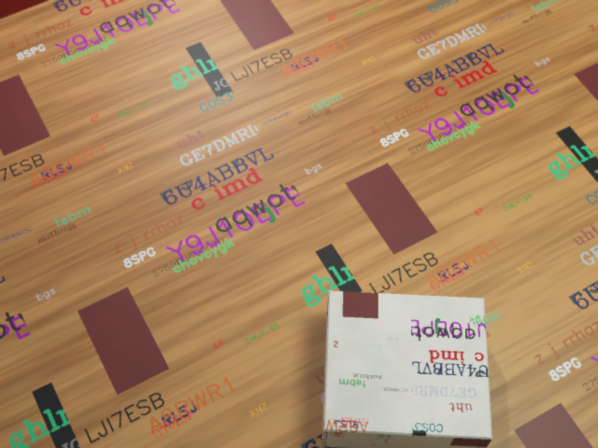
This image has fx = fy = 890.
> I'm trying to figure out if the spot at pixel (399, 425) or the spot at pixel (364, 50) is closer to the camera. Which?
the spot at pixel (399, 425)
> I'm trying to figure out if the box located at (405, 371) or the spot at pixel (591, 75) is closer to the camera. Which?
the box located at (405, 371)
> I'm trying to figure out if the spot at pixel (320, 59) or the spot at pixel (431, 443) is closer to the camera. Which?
the spot at pixel (431, 443)
